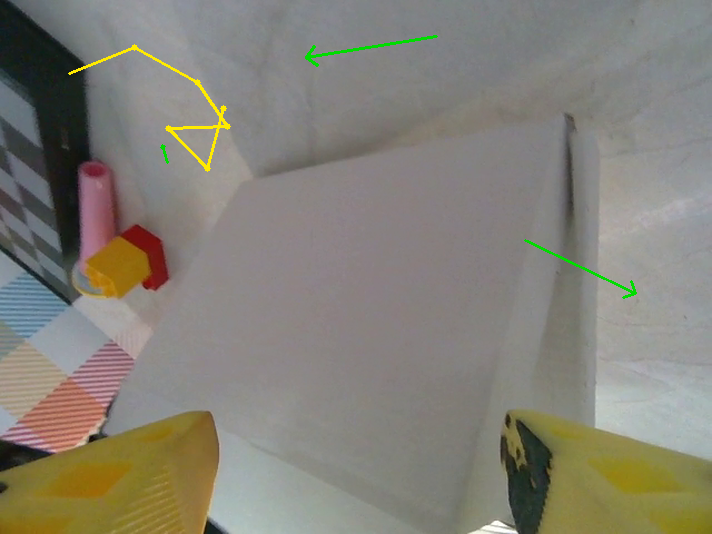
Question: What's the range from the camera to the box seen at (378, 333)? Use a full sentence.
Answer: The z-distance from the camera to the box seen at (378, 333) is 13.5 cm.

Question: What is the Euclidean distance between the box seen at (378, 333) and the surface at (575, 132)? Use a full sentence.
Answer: The straight-line distance between the box seen at (378, 333) and the surface at (575, 132) is 10.8 cm.

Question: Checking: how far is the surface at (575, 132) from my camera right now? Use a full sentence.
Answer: Along the camera's viewing axis, the surface at (575, 132) is 16.3 cm out.

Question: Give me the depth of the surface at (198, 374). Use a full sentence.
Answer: In this image, the depth of the surface at (198, 374) is roughly 18.3 cm.

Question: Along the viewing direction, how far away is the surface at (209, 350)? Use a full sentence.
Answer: In this image, the depth of the surface at (209, 350) is roughly 18.6 cm.

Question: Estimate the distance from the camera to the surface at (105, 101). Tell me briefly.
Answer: The surface at (105, 101) sits 30.7 cm from the camera.

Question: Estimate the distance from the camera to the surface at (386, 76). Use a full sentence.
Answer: The surface at (386, 76) appears at a camera distance of 19.2 cm.

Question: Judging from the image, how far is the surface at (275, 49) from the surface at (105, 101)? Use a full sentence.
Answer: In the real scene, the surface at (275, 49) and the surface at (105, 101) are separated by 16.8 cm, point to point.

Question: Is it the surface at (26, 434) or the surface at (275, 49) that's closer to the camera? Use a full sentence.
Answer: Of the surface at (26, 434) and the surface at (275, 49), the one in front from the camera's view is the surface at (275, 49).

